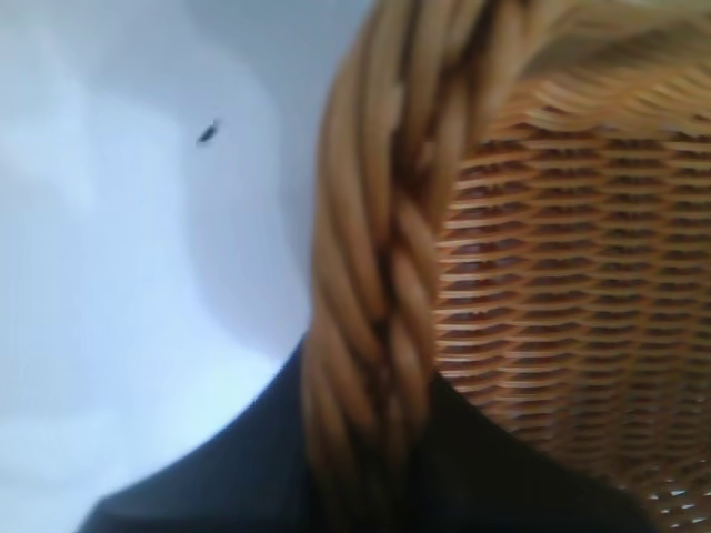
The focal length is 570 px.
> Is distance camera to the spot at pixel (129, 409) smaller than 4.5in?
no
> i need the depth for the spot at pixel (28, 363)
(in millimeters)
171mm.
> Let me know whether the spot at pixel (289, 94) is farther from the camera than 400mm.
no
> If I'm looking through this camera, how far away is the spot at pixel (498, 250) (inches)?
Estimated at 7.0in.
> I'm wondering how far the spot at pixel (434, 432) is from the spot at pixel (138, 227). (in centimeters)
roughly 11.6cm
